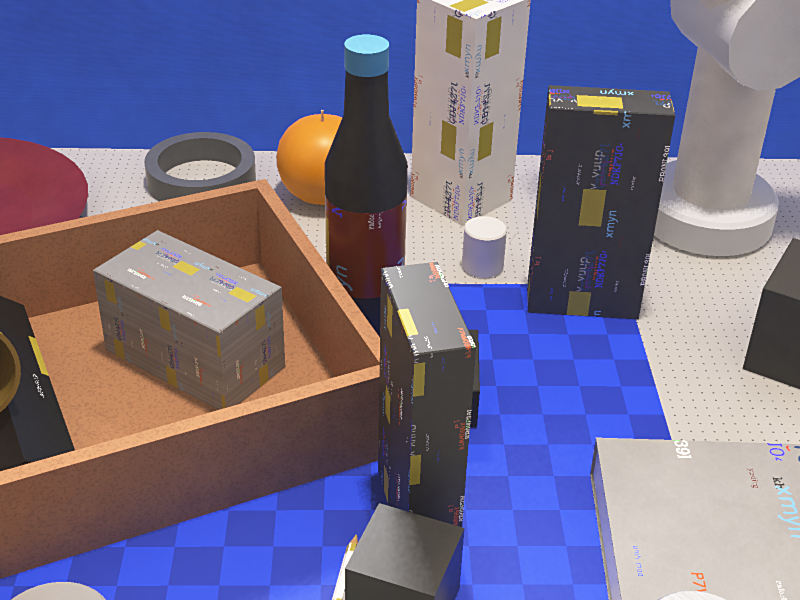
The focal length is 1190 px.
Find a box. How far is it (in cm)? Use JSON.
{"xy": [597, 199], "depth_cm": 87.6}
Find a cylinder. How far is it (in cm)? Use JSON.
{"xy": [484, 247], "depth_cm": 96.1}
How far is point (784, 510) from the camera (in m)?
0.732
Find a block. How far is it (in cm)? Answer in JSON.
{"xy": [405, 558], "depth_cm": 66.9}
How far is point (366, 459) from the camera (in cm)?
80.1
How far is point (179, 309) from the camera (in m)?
0.810
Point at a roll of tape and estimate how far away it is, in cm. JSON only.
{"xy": [197, 152], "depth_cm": 111.8}
